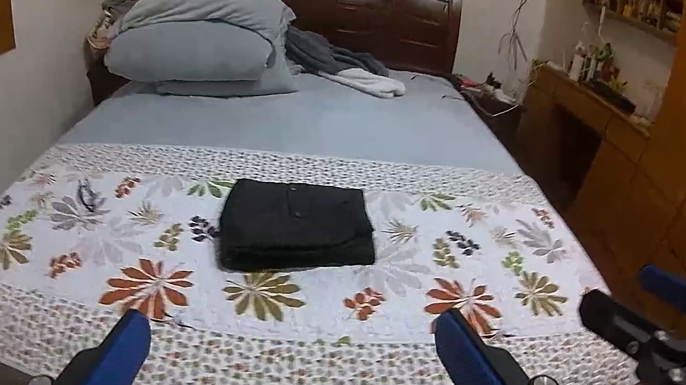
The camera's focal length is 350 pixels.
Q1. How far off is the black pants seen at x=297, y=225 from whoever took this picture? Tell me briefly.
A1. It's 721 millimeters away.

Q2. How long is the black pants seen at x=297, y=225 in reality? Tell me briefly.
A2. Best guess, 324 millimeters.

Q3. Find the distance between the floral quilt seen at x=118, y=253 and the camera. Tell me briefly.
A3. I'd estimate 692 millimeters.

